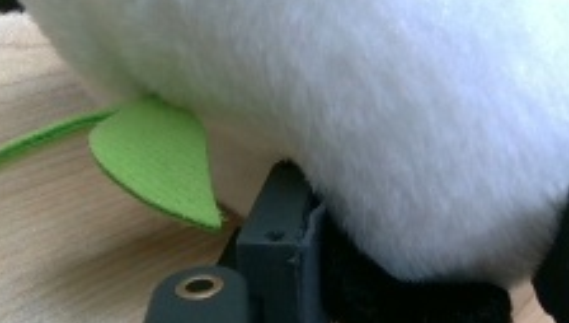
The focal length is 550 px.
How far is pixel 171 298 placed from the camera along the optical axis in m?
0.069

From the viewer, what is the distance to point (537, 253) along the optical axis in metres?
0.080

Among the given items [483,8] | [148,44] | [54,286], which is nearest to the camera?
[483,8]

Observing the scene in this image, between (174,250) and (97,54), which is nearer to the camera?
(97,54)

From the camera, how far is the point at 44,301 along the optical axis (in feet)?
0.429

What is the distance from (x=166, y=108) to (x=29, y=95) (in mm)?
76

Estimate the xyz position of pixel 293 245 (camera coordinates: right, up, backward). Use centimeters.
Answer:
(0.1, -1.1, -7.1)

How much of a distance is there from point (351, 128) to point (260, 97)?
15 mm

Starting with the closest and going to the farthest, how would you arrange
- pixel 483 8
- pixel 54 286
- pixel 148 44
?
pixel 483 8
pixel 148 44
pixel 54 286

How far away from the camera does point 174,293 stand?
0.229ft

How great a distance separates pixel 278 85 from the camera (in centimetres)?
8.0

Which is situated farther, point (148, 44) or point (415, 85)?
point (148, 44)

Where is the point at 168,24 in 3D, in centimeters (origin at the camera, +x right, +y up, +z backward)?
(-1.7, 2.1, -8.8)

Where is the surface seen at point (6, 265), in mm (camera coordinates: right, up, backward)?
(-61, -24, -134)

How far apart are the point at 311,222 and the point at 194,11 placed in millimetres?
35

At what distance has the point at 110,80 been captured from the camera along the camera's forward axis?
10.6 cm

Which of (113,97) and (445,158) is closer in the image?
(445,158)

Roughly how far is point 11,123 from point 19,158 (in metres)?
0.011

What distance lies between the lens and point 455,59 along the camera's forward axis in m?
0.071

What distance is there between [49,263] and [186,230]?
0.031 meters

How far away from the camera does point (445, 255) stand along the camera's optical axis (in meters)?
0.078

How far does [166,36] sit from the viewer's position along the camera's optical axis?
90mm
